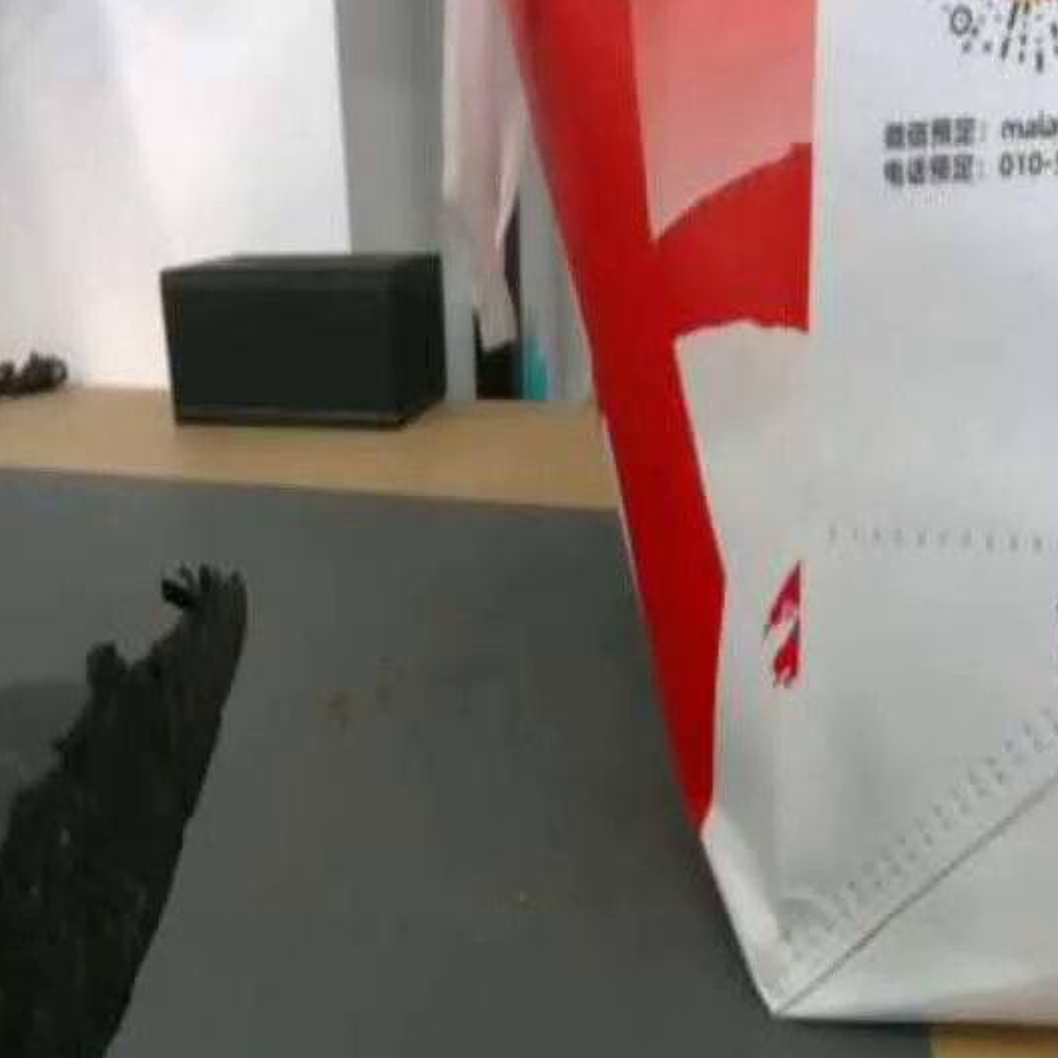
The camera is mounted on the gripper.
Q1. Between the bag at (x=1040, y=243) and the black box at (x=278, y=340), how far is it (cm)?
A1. 67.4cm

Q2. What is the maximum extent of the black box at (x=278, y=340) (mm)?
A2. 227mm

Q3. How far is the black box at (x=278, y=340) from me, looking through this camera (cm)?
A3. 78.8cm

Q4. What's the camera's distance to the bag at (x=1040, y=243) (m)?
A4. 0.215m

